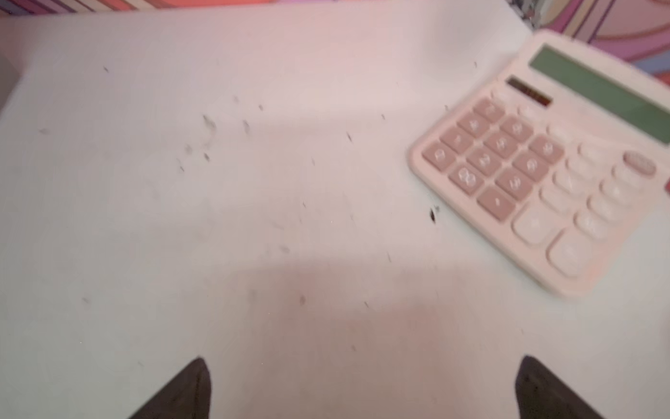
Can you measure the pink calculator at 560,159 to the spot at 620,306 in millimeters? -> roughly 82 millimetres
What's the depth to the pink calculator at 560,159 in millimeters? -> I'd say 189 millimetres.
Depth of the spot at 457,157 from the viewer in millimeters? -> The depth is 200 millimetres.
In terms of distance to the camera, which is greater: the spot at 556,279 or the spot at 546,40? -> The farther one is the spot at 546,40.
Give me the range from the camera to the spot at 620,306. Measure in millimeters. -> About 164 millimetres.
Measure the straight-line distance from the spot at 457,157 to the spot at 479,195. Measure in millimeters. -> roughly 28 millimetres
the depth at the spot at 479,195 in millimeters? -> It's roughly 186 millimetres from the lens.
